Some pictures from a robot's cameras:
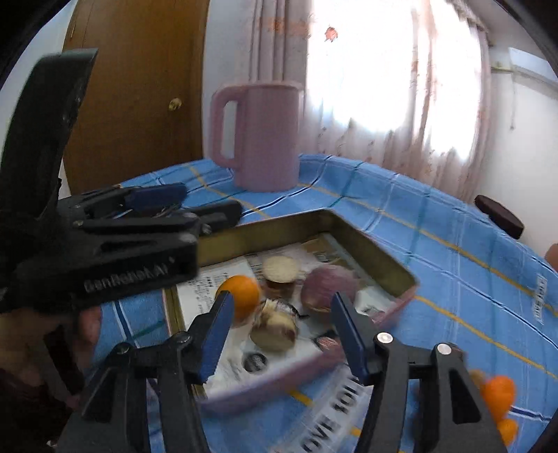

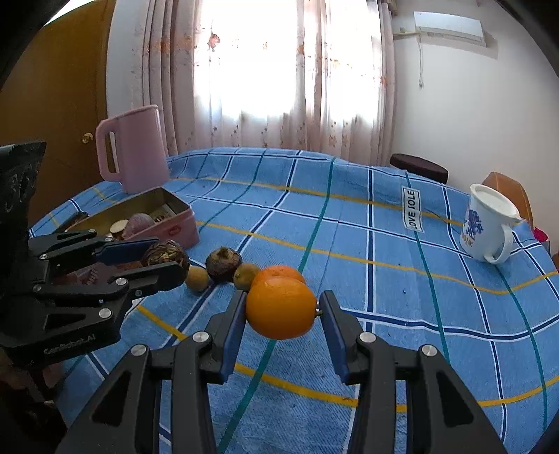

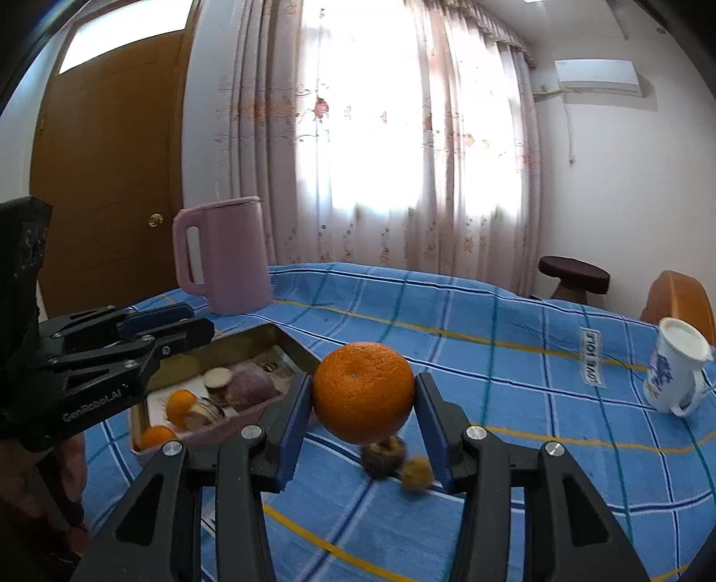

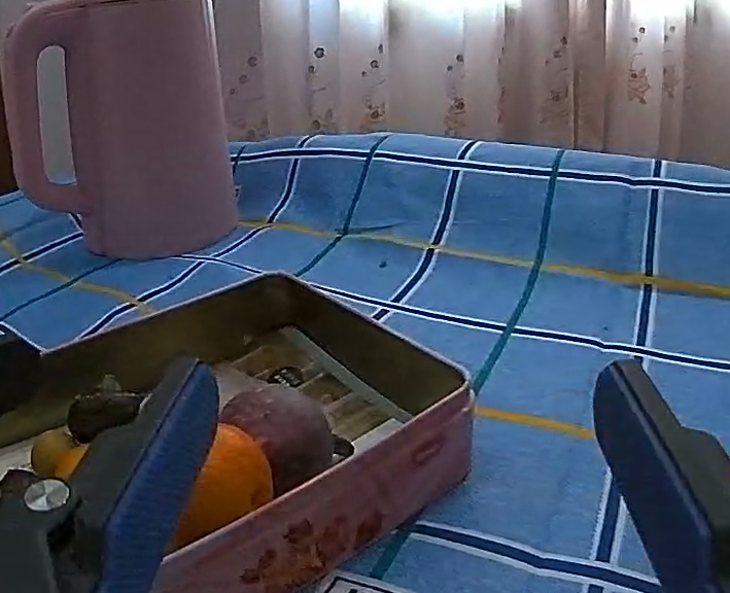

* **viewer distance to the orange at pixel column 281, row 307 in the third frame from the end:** 102 mm.
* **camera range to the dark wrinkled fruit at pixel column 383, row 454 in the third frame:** 185 mm.
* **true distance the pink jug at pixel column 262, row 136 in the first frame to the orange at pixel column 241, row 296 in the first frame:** 299 mm.
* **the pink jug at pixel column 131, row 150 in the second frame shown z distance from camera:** 387 mm.
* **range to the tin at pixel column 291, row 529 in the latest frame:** 203 mm.
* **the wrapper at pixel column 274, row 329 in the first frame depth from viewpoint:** 137 mm.
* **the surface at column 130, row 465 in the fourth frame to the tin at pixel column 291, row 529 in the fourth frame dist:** 127 mm.
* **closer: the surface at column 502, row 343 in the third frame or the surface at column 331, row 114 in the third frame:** The surface at column 502, row 343 in the third frame.
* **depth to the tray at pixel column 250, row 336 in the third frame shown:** 331 mm.
